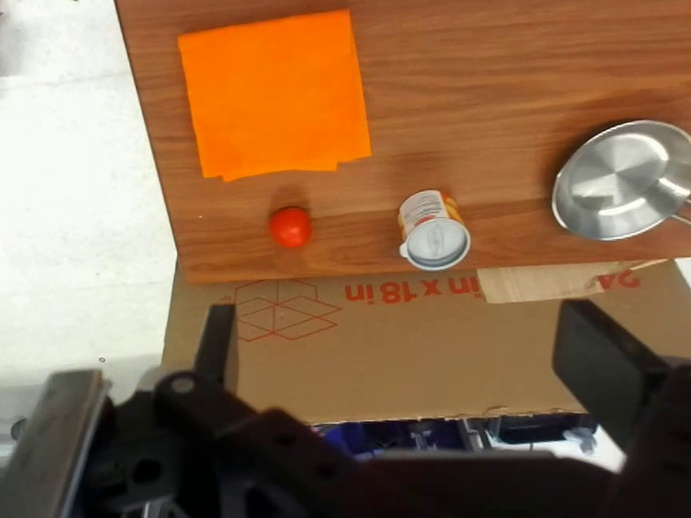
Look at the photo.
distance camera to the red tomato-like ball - 608 millimeters
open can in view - yes
